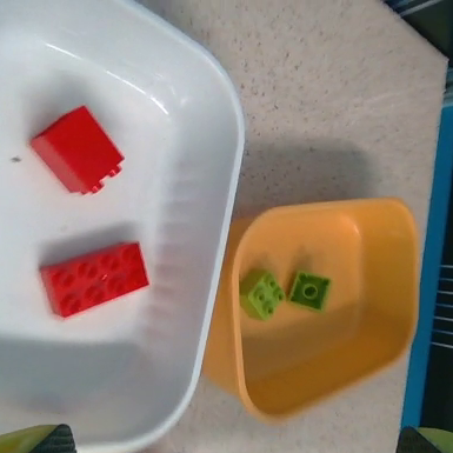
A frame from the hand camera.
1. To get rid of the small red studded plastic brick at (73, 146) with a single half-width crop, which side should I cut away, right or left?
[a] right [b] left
b
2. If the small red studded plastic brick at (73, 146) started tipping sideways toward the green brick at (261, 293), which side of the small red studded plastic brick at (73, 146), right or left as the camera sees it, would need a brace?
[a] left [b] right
b
